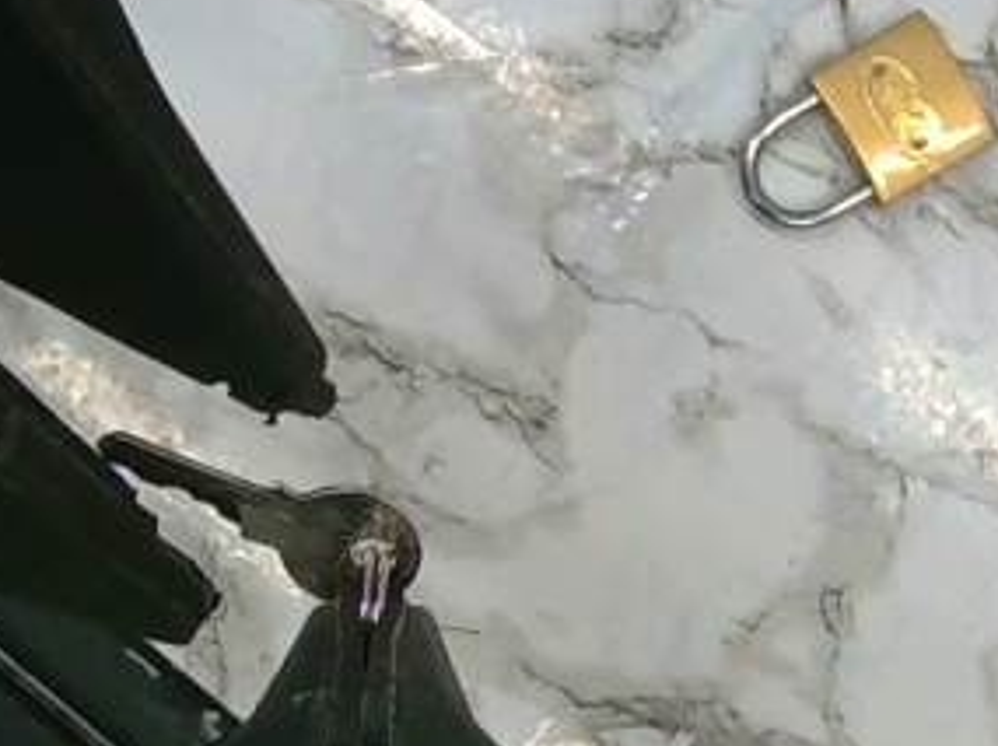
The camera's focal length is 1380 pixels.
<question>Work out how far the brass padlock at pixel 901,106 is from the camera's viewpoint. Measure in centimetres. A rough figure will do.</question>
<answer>33 centimetres</answer>
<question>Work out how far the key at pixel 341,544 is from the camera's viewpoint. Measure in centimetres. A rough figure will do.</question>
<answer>14 centimetres</answer>
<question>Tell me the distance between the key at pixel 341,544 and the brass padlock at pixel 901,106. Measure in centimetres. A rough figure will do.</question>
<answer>24 centimetres</answer>
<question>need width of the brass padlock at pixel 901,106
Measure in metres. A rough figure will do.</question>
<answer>0.04 metres</answer>
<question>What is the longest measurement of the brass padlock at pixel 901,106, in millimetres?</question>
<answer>57 millimetres</answer>
